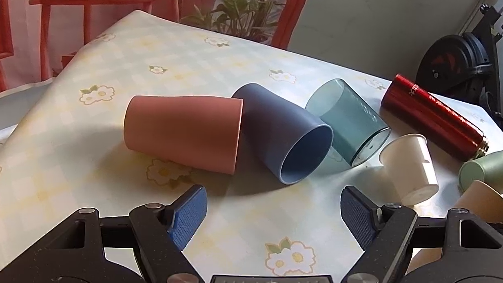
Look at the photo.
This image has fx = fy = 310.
Give the 3D distance separating the green cup seen at (499, 170) and the pinkish-tan cup seen at (195, 131). Answer in a sentence. Going straight from the green cup seen at (499, 170) to the pinkish-tan cup seen at (195, 131) covers 16.1 in.
Camera-to-pinkish-tan cup seen at (195, 131) range? Answer in a sentence. From the lens, the pinkish-tan cup seen at (195, 131) is about 10.0 in away.
gripper aperture needed for the pinkish-tan cup seen at (195, 131)? Answer in a sentence. To fit around the pinkish-tan cup seen at (195, 131), the fingers should spread 2.4 in.
So how far away from us is the green cup seen at (499, 170) in this picture? Answer in a sentence. Relative to the camera, the green cup seen at (499, 170) sits at a depth of 13.7 in.
